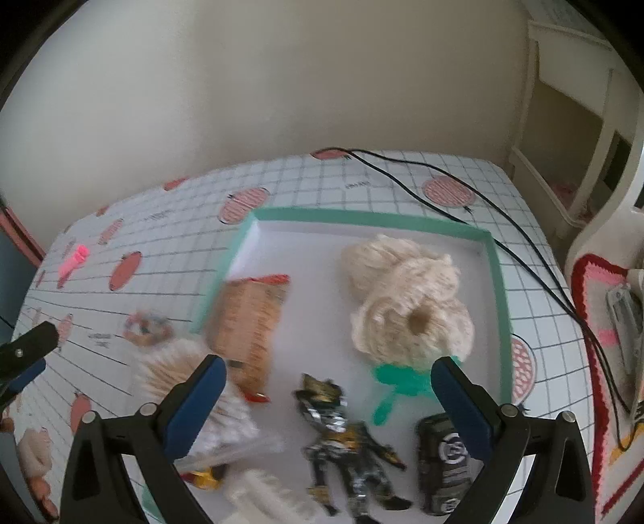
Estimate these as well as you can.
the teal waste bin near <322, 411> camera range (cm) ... Not in the image.
